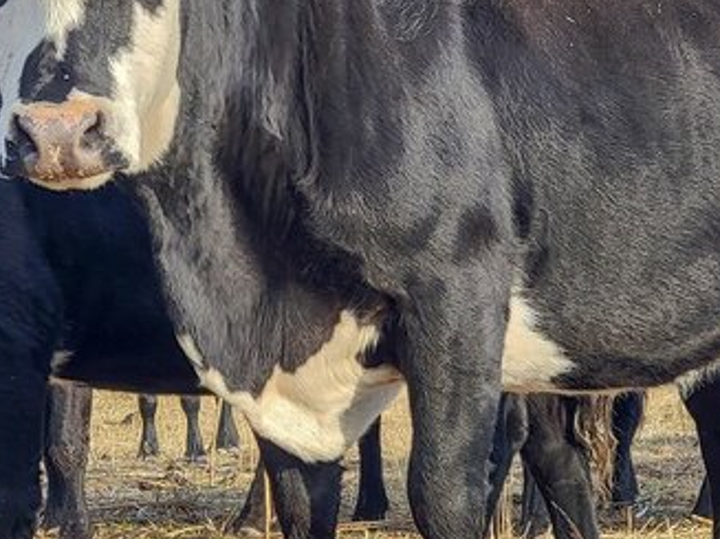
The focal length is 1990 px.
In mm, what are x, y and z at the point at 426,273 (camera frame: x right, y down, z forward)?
(188, 12, 5679)

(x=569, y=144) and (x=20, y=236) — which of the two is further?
(x=20, y=236)

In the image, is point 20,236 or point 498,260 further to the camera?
point 20,236

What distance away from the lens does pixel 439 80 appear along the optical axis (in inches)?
232

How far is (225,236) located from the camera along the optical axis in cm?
589

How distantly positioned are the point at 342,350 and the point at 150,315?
2.18 metres

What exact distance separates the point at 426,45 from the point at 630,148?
35.5 inches

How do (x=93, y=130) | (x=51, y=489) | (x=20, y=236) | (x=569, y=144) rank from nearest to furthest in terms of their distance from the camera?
(x=93, y=130) → (x=569, y=144) → (x=20, y=236) → (x=51, y=489)

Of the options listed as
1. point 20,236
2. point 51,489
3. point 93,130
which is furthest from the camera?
point 51,489

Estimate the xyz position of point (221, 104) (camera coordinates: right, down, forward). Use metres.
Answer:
(-0.41, -0.49, 5.84)

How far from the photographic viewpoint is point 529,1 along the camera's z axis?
637cm

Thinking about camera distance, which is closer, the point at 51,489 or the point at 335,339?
the point at 335,339

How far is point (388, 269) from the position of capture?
224 inches

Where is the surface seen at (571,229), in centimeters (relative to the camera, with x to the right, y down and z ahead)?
(66, -12, 621)

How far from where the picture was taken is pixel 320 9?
19.5 ft

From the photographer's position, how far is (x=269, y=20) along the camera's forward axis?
588cm

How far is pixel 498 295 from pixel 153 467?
1049 cm

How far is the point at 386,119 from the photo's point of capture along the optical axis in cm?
574

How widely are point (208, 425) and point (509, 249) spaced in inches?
622

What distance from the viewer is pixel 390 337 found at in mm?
5818

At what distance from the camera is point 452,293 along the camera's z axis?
5.70 meters

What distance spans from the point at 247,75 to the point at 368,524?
5.79 metres

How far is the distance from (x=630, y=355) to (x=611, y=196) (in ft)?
1.79
